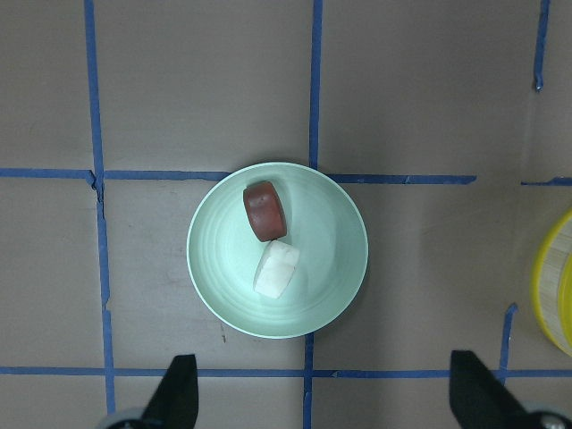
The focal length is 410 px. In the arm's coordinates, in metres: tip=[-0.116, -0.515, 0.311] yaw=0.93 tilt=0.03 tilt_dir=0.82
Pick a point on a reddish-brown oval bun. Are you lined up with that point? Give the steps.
Reddish-brown oval bun: pixel (265, 210)
Where the gripper would land: (293, 234)
Gap right in the image ≈ -0.030 m
Gap up in the image ≈ 0.031 m
Image right, in the arm's axes = (cos(yaw), sin(yaw)) = (cos(0.93), sin(0.93)) = (0.598, 0.802)
Image up, in the arm's axes = (-sin(yaw), cos(yaw)) = (-0.802, 0.598)
Move = gap right × image right + gap up × image up = -0.030 × (0.598, 0.802) + 0.031 × (-0.802, 0.598) = (-0.043, -0.006) m
Target = tip + move = (-0.116, -0.515) + (-0.043, -0.006) = (-0.159, -0.521) m
Distance to move = √((-0.043)² + (-0.006)²) = 0.043 m
Lined up (within 0.02 m)? 0.043 ≥ 0.02, so no
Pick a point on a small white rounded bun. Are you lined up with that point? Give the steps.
Small white rounded bun: pixel (275, 269)
Where the gripper would land: (293, 234)
Gap right in the image ≈ -0.021 m
Gap up in the image ≈ -0.029 m
Image right, in the arm's axes = (cos(yaw), sin(yaw)) = (cos(0.93), sin(0.93)) = (0.598, 0.802)
Image up, in the arm's axes = (-sin(yaw), cos(yaw)) = (-0.802, 0.598)
Move = gap right × image right + gap up × image up = -0.021 × (0.598, 0.802) + (-0.029) × (-0.802, 0.598) = (0.011, -0.034) m
Target = tip + move = (-0.116, -0.515) + (0.011, -0.034) = (-0.105, -0.549) m
Distance to move = √(0.011² + (-0.034)²) = 0.036 m
Lined up (within 0.02 m)? 0.036 ≥ 0.02, so no
